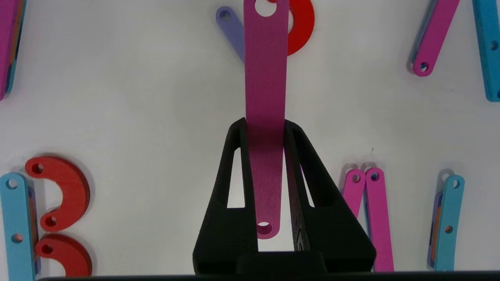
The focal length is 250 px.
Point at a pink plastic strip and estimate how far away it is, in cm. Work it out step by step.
Pixel: (424, 57)
Opposite edges: (424, 32), (444, 40)
Apparent size = √((444 − 424)² + (40 − 32)²) = 22 px
Real size ≈ 2.1 cm
Distance = focal length × real size / apparent size = 250 × 2.1 / 22 = 23.9 cm
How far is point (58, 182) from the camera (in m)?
0.226
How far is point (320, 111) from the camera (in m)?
0.250
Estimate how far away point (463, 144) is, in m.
0.268
